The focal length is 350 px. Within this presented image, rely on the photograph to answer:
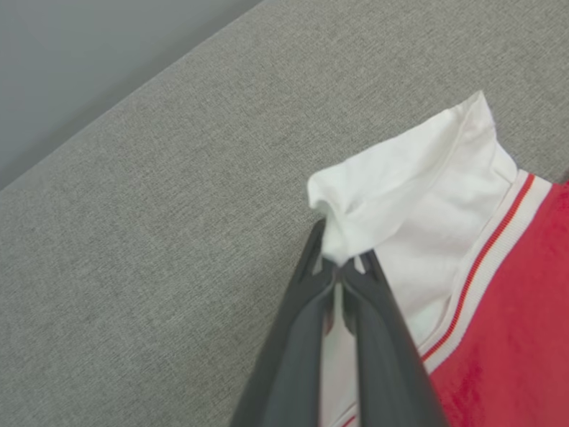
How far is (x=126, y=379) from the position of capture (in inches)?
7.27

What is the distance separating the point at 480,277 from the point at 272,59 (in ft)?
0.581

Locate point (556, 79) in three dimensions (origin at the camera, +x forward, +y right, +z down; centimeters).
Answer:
(18.1, 15.6, -7.7)

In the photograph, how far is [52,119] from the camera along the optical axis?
18.13 inches

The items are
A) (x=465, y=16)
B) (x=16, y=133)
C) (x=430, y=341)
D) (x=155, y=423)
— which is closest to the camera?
(x=430, y=341)

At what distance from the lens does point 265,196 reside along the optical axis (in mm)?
195

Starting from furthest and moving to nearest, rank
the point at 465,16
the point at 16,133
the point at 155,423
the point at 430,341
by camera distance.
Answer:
the point at 16,133 → the point at 465,16 → the point at 155,423 → the point at 430,341

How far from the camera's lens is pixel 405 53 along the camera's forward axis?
0.203 m

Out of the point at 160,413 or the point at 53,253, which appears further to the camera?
the point at 53,253

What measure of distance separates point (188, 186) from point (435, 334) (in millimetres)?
152

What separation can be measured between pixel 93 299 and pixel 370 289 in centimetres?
17.4

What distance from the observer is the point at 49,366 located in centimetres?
19.5

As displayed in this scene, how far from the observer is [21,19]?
0.345 metres

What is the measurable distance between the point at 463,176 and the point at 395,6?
0.133 m

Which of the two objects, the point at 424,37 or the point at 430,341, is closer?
the point at 430,341

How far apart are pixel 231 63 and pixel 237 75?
0.012m

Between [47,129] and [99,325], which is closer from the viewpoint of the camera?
[99,325]

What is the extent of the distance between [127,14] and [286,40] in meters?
0.257

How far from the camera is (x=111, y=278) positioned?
201mm

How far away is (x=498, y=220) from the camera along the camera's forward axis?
165 millimetres

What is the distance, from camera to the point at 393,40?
8.17 inches

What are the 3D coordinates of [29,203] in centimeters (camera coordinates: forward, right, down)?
(23.1, -15.8, -0.6)

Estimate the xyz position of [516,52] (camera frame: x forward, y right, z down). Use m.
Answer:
(0.189, 0.138, -0.096)
